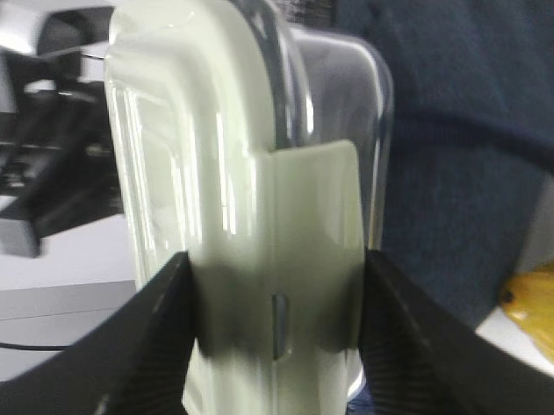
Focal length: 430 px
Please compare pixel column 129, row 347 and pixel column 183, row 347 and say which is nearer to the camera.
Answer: Pixel column 129, row 347.
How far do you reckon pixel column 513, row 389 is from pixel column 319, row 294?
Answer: ~1.8 inches.
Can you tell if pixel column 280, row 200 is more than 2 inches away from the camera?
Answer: Yes.
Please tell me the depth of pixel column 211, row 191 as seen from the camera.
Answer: ~3.9 inches.
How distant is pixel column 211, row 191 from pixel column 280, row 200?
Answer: ~0.7 inches.
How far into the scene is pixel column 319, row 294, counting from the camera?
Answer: ~4.0 inches.
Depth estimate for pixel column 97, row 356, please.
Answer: ~2.9 inches.
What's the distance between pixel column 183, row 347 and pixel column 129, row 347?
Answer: ~1.1 inches.
